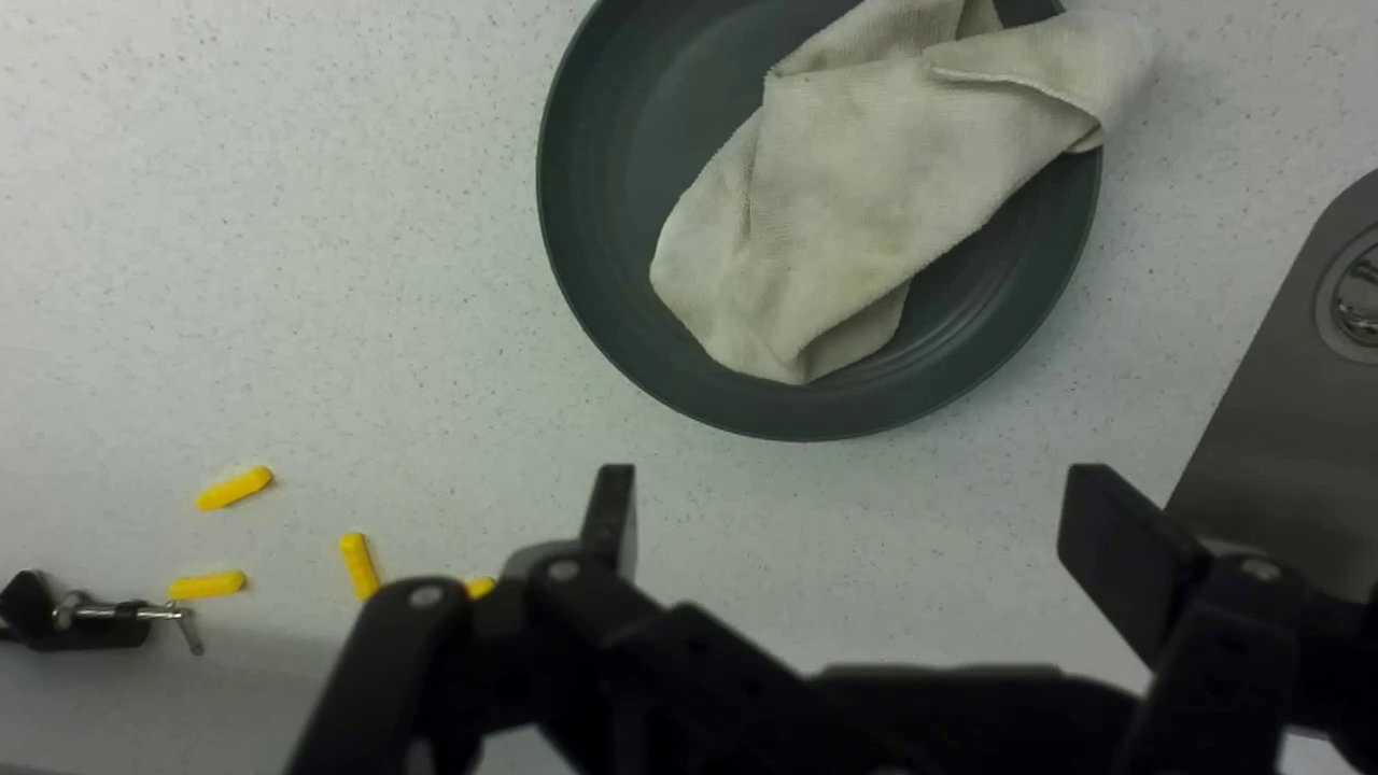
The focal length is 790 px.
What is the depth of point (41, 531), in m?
0.545
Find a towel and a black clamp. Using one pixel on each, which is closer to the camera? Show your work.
Towel: pixel (861, 194), depth ≈ 37.4 cm
Black clamp: pixel (98, 618), depth ≈ 56.1 cm
Compare the depths: 37.4 < 56.1
Closer to the camera: towel
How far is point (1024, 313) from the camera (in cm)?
37.8
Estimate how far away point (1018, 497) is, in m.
0.463
